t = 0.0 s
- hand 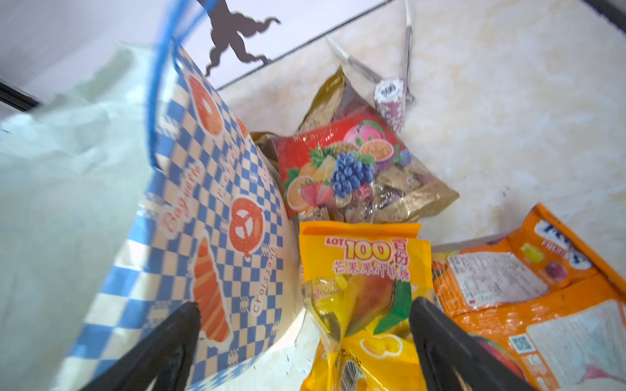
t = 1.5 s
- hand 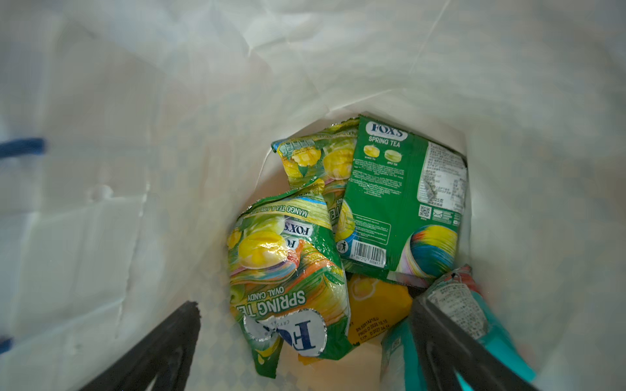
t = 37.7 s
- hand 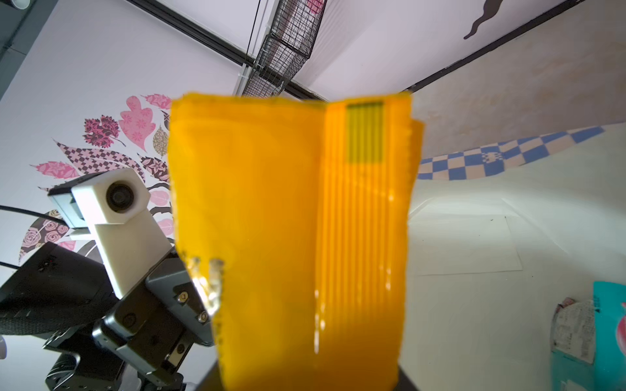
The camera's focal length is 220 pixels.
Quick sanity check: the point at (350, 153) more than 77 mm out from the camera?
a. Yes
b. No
b
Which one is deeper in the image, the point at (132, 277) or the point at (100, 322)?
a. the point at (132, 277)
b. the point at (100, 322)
a
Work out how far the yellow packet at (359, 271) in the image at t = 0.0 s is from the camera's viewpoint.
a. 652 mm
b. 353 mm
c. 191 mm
c
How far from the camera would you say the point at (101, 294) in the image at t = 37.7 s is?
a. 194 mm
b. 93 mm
a
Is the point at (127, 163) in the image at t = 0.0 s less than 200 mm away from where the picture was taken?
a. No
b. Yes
a
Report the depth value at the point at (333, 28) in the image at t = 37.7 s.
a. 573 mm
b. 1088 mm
a
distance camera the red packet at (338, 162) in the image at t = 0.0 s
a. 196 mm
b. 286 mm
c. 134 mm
b
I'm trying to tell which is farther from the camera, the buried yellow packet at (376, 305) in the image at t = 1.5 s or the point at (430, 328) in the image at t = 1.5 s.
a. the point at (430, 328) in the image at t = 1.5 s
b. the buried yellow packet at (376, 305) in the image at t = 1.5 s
b
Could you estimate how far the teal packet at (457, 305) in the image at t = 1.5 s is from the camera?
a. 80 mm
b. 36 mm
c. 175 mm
c
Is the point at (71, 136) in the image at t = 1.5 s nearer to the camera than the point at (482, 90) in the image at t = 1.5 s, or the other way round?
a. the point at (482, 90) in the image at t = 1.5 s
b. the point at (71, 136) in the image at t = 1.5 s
b
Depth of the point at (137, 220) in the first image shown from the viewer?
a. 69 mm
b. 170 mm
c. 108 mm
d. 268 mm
c
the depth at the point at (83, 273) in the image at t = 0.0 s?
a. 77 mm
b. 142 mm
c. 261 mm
c
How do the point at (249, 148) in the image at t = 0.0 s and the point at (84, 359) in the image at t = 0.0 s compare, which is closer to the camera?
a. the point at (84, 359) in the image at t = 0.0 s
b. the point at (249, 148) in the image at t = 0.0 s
a
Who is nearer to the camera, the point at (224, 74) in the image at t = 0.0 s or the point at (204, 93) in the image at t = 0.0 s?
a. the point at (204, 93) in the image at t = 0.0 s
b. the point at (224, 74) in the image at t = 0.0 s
a
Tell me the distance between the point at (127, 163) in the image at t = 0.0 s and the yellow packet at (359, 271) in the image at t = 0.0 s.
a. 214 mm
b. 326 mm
b
